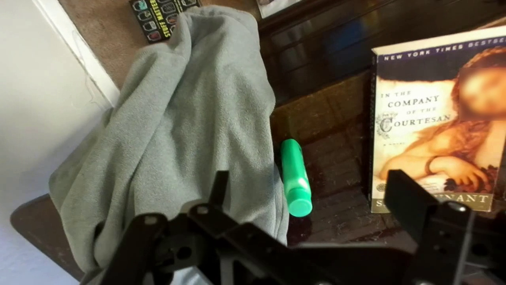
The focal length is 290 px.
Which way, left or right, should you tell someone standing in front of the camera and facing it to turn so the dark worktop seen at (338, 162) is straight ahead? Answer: Left.
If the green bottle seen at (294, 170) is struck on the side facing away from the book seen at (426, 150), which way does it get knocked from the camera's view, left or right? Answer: Right.
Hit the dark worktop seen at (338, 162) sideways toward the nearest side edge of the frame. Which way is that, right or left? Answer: Right.
